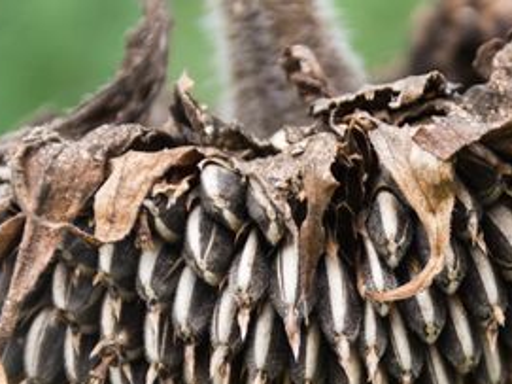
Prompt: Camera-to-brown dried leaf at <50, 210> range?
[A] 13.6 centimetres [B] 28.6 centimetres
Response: B

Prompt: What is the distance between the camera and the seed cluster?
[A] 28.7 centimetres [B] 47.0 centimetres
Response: A

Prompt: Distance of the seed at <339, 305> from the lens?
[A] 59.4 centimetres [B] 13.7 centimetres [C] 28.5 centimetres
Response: C

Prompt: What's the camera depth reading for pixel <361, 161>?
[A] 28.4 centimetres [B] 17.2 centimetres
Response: A

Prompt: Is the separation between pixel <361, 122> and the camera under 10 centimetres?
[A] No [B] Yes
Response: A

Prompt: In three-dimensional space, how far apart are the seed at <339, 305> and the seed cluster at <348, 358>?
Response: 0.7 centimetres.

